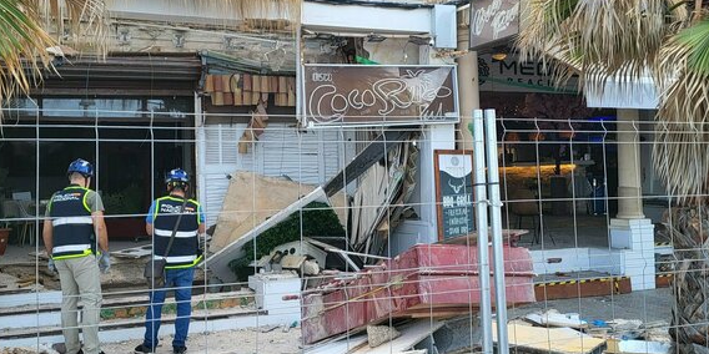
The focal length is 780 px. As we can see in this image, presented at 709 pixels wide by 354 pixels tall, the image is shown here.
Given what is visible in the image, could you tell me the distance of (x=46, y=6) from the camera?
497 centimetres

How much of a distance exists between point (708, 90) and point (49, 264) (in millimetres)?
8131

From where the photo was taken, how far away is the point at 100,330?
8.56m

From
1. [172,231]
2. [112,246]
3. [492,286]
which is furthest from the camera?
[112,246]

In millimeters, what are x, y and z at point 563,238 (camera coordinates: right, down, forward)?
(3813, 1127, 14001)

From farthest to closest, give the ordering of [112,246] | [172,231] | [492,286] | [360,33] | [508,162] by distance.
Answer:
[508,162] > [112,246] > [360,33] > [172,231] > [492,286]

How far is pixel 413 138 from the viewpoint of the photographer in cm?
1128

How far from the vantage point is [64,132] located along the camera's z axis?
1240cm

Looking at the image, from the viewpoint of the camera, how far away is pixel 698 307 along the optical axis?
5899 mm

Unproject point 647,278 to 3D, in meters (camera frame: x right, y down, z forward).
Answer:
(4.40, 1.53, 11.48)

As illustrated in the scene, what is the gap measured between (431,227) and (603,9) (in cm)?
526

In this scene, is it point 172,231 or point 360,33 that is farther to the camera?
point 360,33

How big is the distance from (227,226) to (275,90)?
6.93 ft

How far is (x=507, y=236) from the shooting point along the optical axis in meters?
5.87

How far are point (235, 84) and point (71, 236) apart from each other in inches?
162

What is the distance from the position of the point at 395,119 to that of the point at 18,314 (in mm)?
5266

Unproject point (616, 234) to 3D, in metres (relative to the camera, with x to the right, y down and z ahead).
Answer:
(4.05, 0.90, 11.87)

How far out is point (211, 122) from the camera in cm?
1134

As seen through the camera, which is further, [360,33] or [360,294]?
[360,33]

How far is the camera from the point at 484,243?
172 inches

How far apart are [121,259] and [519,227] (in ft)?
24.8

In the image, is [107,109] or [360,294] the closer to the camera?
[360,294]

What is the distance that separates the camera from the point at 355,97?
10.7m
